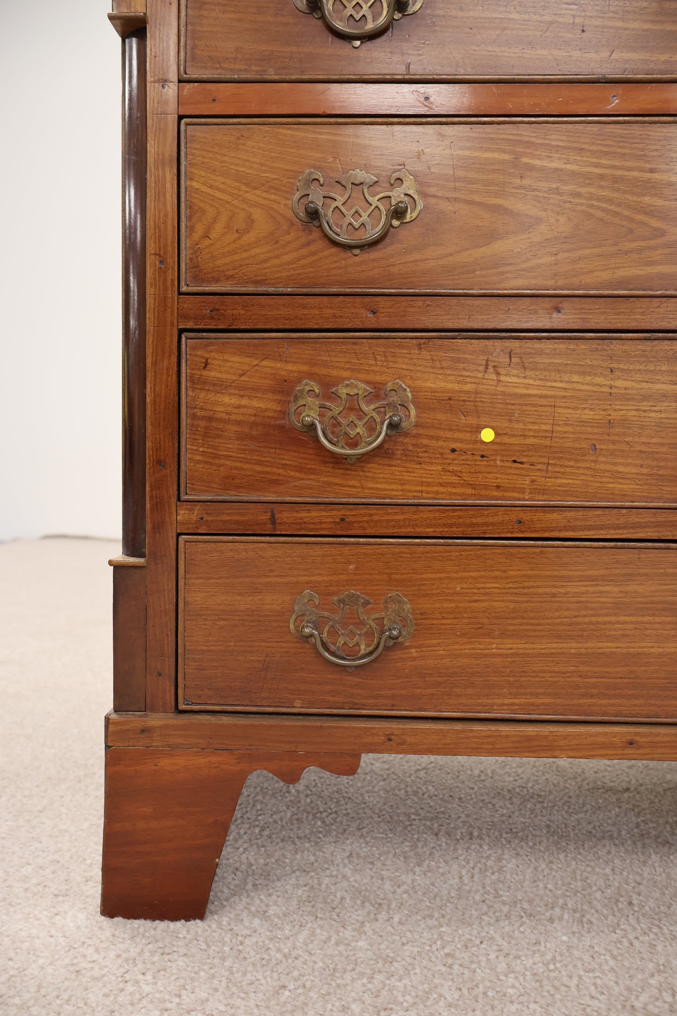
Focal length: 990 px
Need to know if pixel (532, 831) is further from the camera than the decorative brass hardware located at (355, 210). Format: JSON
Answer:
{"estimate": true}
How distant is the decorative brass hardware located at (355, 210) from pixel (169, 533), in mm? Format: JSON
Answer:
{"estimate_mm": 318}
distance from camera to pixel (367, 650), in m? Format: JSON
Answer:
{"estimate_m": 0.86}
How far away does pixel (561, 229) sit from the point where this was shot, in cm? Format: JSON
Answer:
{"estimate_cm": 83}
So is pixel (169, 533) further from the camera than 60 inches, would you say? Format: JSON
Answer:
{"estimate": false}
